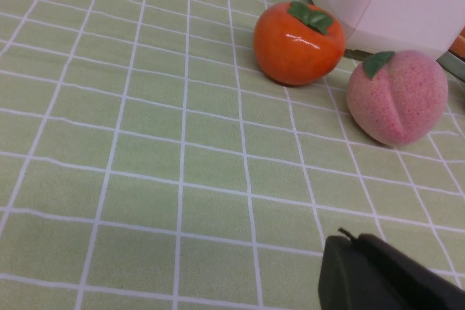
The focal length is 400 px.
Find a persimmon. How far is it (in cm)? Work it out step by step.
Pixel: (298, 36)
Edge pixels: (253, 34), (342, 55)
Span in pixels = √((342 - 253)² + (55 - 34)²) = 91 px
Actual span ≈ 8.0 cm
Depth = focal length × actual span / span in pixels = 400 × 8.0 / 91 = 35.2 cm
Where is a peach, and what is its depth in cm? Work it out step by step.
Pixel: (396, 101)
Edge pixels: (364, 61), (431, 127)
Span in pixels = √((431 - 364)² + (127 - 61)²) = 94 px
Actual span ≈ 7.5 cm
Depth = focal length × actual span / span in pixels = 400 × 7.5 / 94 = 31.9 cm
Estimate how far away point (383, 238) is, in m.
0.27
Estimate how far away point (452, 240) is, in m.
0.29
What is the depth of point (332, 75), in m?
0.41
